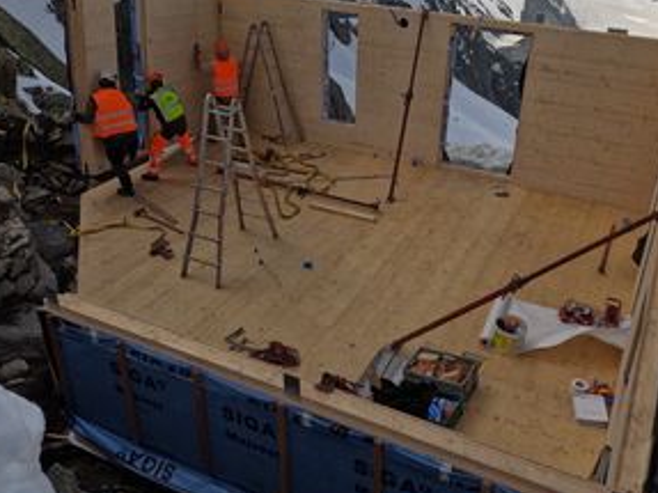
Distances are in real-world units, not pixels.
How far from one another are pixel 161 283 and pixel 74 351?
1848 mm

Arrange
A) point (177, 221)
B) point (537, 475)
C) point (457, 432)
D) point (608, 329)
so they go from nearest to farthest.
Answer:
point (537, 475) → point (457, 432) → point (608, 329) → point (177, 221)

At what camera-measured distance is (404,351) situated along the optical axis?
9.32 metres

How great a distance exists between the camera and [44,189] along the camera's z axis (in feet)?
42.9

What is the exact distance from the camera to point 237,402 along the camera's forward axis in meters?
8.06

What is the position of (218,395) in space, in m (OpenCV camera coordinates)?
(-1.14, 1.55, 8.16)

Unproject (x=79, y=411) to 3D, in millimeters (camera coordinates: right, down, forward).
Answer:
(-3059, 2020, 9706)

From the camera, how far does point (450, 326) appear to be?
9.82m

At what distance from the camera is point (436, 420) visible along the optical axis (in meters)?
8.03

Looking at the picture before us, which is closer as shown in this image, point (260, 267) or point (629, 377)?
point (629, 377)

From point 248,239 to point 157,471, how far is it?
3917 mm

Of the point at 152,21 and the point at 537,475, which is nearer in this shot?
the point at 537,475

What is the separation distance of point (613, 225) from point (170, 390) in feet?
26.8

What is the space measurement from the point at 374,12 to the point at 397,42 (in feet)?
2.30

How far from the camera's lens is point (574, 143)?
13.6 m

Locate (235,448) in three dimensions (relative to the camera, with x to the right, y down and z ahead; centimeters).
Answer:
(-101, 218, 849)

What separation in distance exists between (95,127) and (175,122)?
157 cm

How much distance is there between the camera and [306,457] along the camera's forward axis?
7953 millimetres

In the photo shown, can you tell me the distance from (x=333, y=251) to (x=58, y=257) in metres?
4.03

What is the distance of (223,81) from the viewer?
50.1 feet

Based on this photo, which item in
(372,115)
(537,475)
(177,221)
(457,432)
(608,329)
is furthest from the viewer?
(372,115)

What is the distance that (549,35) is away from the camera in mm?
13070
